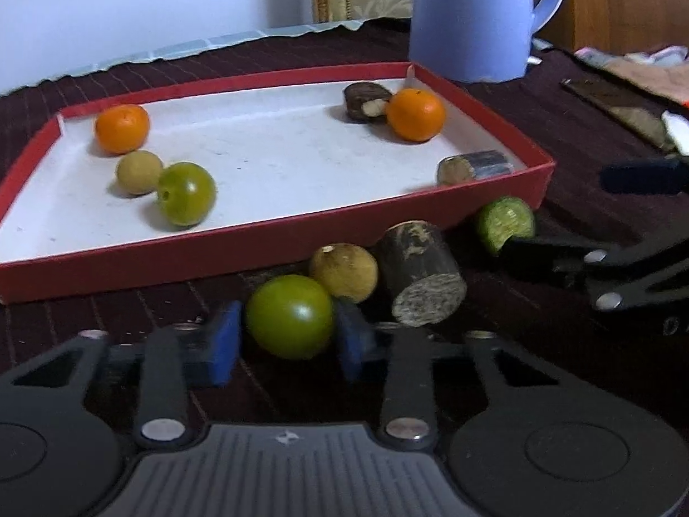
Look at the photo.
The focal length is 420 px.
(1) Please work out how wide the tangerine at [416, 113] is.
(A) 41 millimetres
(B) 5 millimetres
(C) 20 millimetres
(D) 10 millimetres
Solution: A
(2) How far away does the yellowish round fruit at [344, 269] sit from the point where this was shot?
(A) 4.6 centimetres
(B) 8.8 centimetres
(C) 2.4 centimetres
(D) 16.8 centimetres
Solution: D
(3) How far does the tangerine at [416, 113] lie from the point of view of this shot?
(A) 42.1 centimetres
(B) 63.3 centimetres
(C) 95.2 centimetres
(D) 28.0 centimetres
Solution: D
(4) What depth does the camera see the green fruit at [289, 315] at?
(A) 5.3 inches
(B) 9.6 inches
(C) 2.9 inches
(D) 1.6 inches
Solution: A
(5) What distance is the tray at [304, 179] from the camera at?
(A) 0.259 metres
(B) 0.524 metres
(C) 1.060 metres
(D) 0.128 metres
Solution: A
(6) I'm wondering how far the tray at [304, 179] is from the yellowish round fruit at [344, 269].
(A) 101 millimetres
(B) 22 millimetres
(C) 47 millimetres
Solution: A
